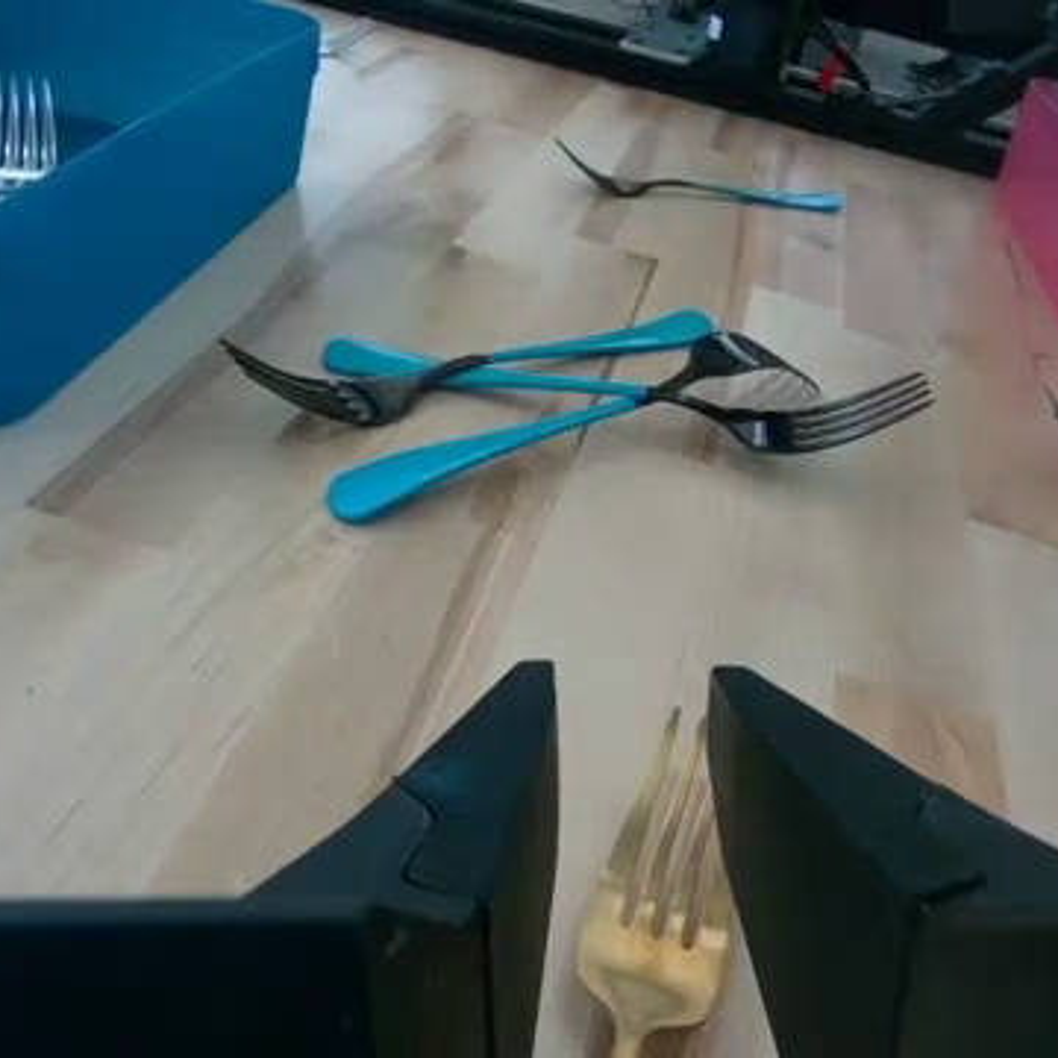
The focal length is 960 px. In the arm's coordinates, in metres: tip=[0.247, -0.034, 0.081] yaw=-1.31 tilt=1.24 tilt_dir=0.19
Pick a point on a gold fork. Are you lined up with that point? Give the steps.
Gold fork: pixel (650, 900)
Where the gripper would land if lowered straight down: (501, 1051)
Gap right in the image ~ 0.029 m
Gap up in the image ~ 0.031 m
Image right, in the arm's axes = (cos(yaw), sin(yaw)) = (cos(-1.31), sin(-1.31)) = (0.258, -0.966)
Image up, in the arm's axes = (-sin(yaw), cos(yaw)) = (0.966, 0.258)
Move = gap right * image right + gap up * image up = 0.029 * (0.258, -0.966) + 0.031 * (0.966, 0.258) = (0.037, -0.020) m
Goal = tip + move = (0.247, -0.034) + (0.037, -0.020) = (0.284, -0.054) m
Distance to move = sqrt(0.037**2 + (-0.020)**2) = 0.042 m
Lined up (within 0.02 m)? 0.042 >= 0.02, so no
